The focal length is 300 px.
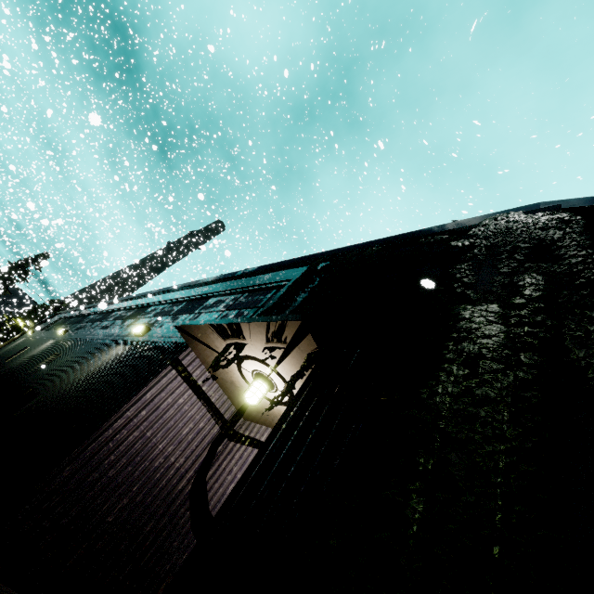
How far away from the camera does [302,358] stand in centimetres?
368

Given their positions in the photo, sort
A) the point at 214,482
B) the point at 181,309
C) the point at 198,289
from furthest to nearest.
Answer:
the point at 198,289
the point at 181,309
the point at 214,482

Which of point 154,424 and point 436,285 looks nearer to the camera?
point 436,285

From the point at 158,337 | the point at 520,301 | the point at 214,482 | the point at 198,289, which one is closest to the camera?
the point at 520,301

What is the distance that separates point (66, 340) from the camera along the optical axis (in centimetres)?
1182

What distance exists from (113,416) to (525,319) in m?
5.20

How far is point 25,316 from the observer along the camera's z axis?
154 ft

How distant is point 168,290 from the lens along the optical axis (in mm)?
10648

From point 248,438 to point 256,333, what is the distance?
9.39 ft

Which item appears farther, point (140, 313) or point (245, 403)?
point (140, 313)

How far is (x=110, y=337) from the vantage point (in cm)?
882

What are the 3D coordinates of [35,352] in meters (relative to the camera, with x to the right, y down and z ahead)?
(-11.12, 2.35, 12.64)

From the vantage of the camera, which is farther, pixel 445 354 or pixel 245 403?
pixel 245 403

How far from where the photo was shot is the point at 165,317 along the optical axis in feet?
28.0

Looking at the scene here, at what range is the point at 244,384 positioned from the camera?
509 centimetres

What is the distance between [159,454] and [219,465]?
1.12 meters

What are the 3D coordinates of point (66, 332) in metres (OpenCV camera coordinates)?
(-10.45, 1.62, 13.45)

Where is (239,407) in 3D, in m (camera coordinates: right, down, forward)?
(-1.13, 2.20, 5.88)

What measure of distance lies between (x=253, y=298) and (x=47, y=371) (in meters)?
7.00

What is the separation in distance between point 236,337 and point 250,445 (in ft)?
8.19

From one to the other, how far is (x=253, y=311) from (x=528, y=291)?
449 cm

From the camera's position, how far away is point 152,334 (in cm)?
714

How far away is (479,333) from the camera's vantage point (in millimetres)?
2172
